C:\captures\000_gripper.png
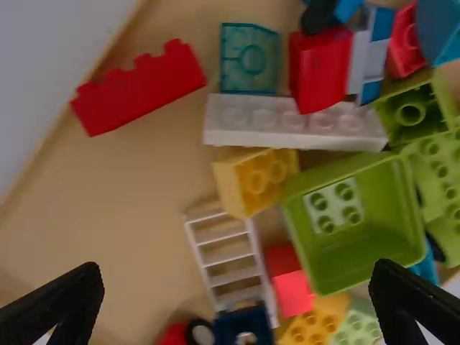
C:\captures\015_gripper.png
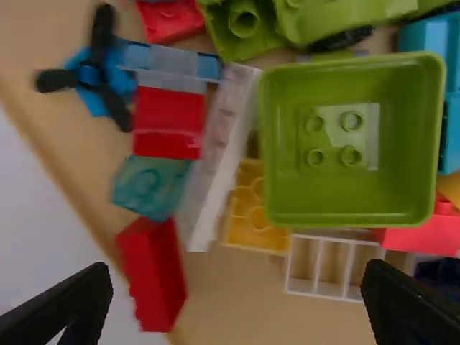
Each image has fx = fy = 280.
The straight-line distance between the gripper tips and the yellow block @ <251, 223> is 0.048 m.
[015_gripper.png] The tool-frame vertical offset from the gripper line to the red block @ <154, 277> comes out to 0.048 m down.
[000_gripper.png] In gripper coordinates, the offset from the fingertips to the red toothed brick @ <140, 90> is 0.047 m left, 0.050 m up and 0.069 m forward.
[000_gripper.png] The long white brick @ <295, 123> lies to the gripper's right.
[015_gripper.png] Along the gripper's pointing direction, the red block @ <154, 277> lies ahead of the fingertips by 0.046 m.
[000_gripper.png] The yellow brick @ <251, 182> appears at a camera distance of 0.151 m.
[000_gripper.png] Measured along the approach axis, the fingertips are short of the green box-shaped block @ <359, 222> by 0.068 m.
